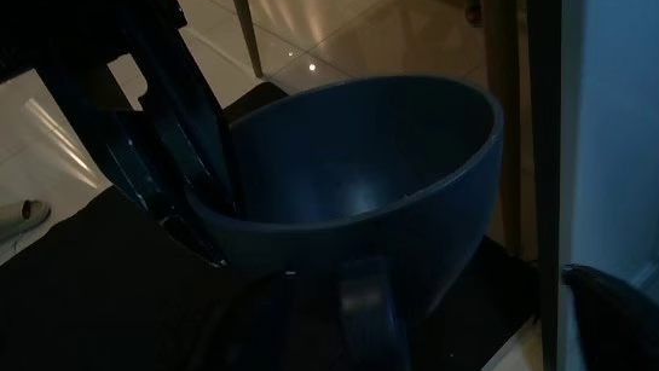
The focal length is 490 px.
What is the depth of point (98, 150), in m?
0.138
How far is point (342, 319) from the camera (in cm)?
9.6
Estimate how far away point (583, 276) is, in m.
0.101
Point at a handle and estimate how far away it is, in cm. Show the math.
Location: (369, 316)
Opposite edges: (342, 331), (397, 318)
Size in pixels = sqrt((397 - 342)^2 + (331 - 318)^2) = 57 px
Real size ≈ 1.1 cm
Depth = focal length * real size / size in pixels = 490 * 1.1 / 57 = 9.5 cm
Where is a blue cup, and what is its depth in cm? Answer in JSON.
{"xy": [364, 195], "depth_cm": 19.2}
